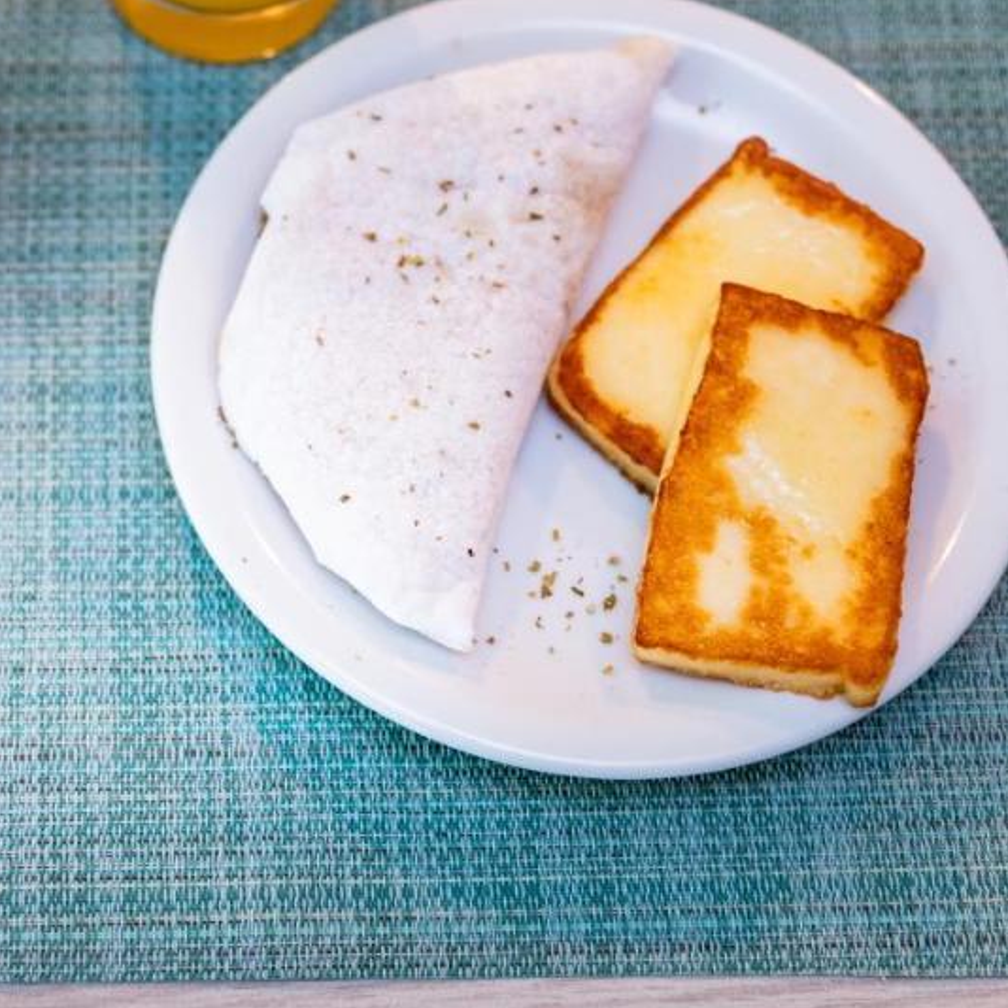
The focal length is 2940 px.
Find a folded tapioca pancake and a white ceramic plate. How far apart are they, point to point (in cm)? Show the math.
Folded tapioca pancake: at (425, 312), depth ≈ 64.5 cm
White ceramic plate: at (557, 472), depth ≈ 65.0 cm
Gap across the image ≈ 4.7 cm
Depth gap = 65.0 − 64.5 = 0.5 cm
Total distance = √(gap across the image² + depth gap²) = √(4.7² + 0.5²) = 4.7 cm
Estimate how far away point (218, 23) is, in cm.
70.6
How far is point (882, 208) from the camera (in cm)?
67.5
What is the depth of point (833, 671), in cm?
60.8
